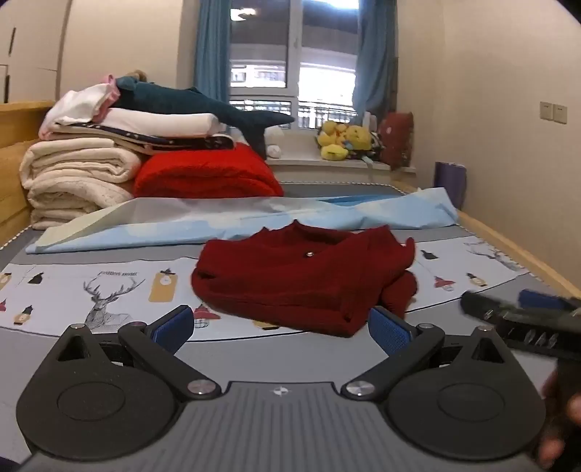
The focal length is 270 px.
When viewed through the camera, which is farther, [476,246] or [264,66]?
[264,66]

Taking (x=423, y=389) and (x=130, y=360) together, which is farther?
(x=130, y=360)

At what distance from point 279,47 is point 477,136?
1.736 meters

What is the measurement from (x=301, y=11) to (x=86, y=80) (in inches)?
73.75

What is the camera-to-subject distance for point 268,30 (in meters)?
1.812

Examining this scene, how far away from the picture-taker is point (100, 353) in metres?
0.065

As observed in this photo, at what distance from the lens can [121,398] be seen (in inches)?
1.93

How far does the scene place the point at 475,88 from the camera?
1046 millimetres

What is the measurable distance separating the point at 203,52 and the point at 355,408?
7.330 ft

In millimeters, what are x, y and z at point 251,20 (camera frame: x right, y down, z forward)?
(-269, -1948, 1746)

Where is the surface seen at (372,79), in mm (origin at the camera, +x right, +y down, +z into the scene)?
(717, -1315, 1796)

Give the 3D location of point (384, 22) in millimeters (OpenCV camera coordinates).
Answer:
(856, -1862, 1578)

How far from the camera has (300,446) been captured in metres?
0.042

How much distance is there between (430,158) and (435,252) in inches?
44.34

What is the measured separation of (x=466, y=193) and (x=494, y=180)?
9.61 inches

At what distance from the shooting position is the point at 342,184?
1.523m

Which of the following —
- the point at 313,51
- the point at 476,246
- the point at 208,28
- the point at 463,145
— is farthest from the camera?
the point at 313,51

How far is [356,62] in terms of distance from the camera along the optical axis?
1.874 meters

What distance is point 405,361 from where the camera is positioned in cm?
6.9

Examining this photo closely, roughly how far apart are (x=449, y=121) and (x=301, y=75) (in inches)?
52.06

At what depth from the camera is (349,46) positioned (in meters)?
1.939

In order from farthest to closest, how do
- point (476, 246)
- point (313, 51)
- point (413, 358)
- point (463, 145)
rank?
1. point (313, 51)
2. point (463, 145)
3. point (476, 246)
4. point (413, 358)

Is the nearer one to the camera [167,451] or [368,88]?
[167,451]
